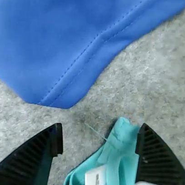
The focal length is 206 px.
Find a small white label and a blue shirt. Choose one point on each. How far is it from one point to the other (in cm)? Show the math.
Small white label: pixel (95, 179), depth: about 14.8 cm
Blue shirt: pixel (44, 34), depth: about 10.0 cm
Offset in the image plane: about 9.4 cm
Depth offset = 14.8 - 10.0 = 4.8 cm
Distance = sqrt(offset in the image plane^2 + depth offset^2) = sqrt(9.4^2 + 4.8^2) = 10.6 cm
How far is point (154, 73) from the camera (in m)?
0.129
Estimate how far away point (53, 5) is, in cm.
9.4
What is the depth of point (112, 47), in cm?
11.5
